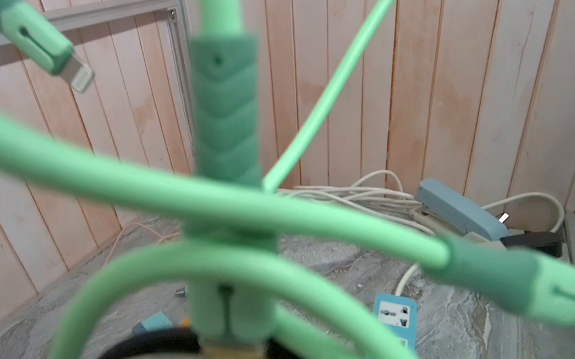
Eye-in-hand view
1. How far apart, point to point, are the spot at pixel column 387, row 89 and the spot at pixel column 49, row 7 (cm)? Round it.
58 centimetres
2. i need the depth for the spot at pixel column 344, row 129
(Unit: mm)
761 millimetres
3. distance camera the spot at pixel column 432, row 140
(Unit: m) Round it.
0.70 metres
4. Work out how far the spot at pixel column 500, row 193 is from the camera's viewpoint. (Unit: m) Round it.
0.69 metres
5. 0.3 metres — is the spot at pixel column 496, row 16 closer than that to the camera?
no
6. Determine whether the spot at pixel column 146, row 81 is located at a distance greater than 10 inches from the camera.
yes
